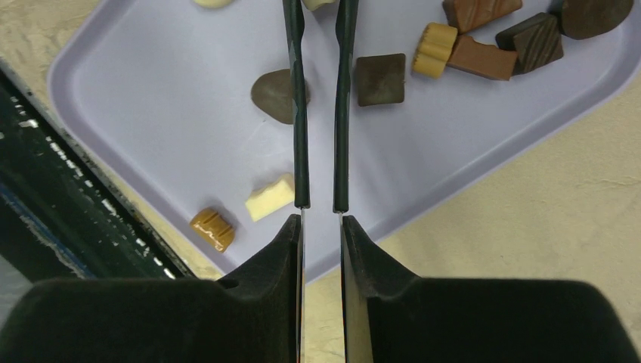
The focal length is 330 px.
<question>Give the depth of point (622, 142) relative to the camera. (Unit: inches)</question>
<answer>Roughly 8.3 in.</answer>
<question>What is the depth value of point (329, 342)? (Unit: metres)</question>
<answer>Roughly 0.297 m.</answer>
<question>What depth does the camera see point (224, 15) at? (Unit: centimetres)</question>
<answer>Roughly 18.9 cm.</answer>
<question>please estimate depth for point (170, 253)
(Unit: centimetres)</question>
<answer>Roughly 26.5 cm.</answer>
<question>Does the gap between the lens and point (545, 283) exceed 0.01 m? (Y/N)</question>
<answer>Y.</answer>
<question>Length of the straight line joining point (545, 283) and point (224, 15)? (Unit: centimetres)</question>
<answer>Roughly 20.7 cm.</answer>
